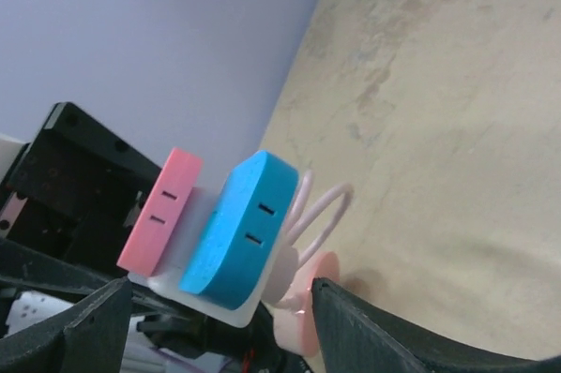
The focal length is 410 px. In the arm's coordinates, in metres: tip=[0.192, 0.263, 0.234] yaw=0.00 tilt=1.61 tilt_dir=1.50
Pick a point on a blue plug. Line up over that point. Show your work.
Blue plug: at (232, 254)
Where the gripper would land: (222, 276)
Error right in the image ≈ 0.007 m
Error up in the image ≈ 0.004 m
Image right, in the arm's axes = (cos(yaw), sin(yaw)) = (cos(0.00), sin(0.00)) = (1.000, 0.000)
Image up, in the arm's axes = (-sin(yaw), cos(yaw)) = (0.000, 1.000)
Move = error right × image right + error up × image up = 0.007 × (1.000, 0.000) + 0.004 × (0.000, 1.000) = (0.007, 0.004) m
Target = tip + move = (0.192, 0.263) + (0.007, 0.004) = (0.199, 0.267) m
Length of the move = √(0.007² + 0.004²) = 0.008 m
Already lined up (within 0.02 m)? 0.008 < 0.02, so yes
